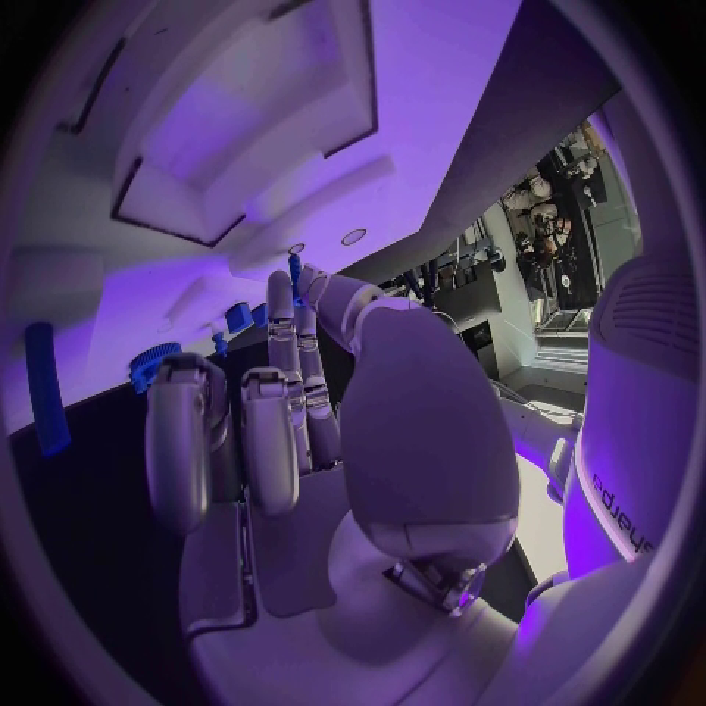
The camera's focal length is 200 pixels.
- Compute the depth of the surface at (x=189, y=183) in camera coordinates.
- 1.4 in
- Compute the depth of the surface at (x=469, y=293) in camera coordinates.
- 49.7 in
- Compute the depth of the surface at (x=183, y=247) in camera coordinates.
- 2.9 in
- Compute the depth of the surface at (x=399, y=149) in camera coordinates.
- 3.2 in
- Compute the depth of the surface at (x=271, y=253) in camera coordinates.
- 4.7 in
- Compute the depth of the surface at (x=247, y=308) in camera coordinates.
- 6.7 in
